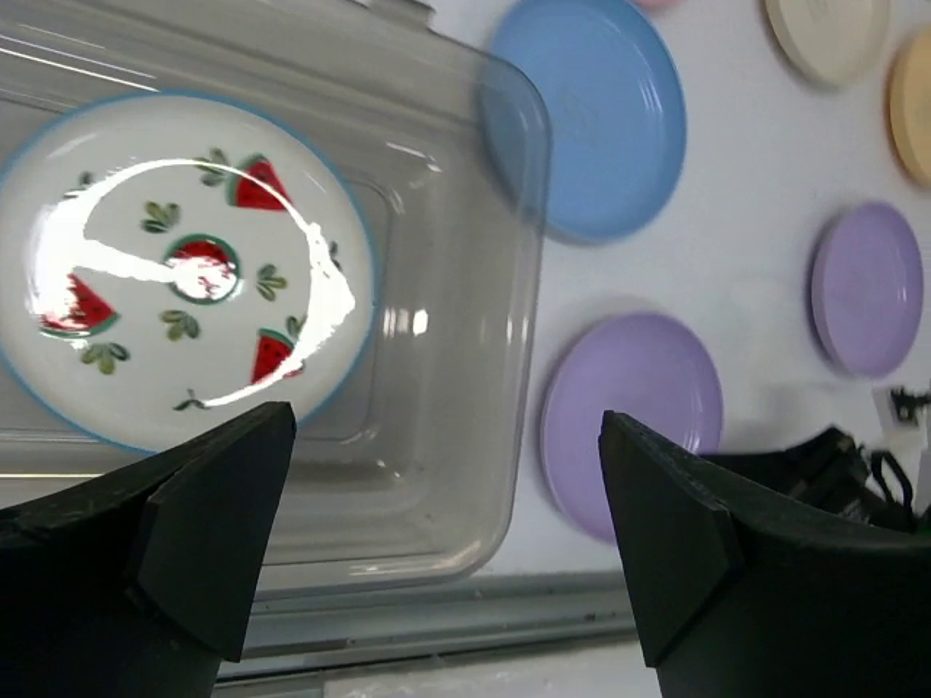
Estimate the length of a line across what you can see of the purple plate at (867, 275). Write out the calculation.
Physical size: about 19.7 cm
Edge pixels: (866, 204), (866, 375)
Apparent size = 375 - 204 = 171 px
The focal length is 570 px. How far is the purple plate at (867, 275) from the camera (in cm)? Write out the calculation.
Distance = focal length * physical size / apparent size = 570 * 19.7 / 171 = 65.7 cm
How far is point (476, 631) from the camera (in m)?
0.46
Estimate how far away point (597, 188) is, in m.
0.47
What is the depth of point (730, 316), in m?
0.56
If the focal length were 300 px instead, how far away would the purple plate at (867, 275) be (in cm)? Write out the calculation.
Distance = focal length * physical size / apparent size = 300 * 19.7 / 171 = 34.6 cm
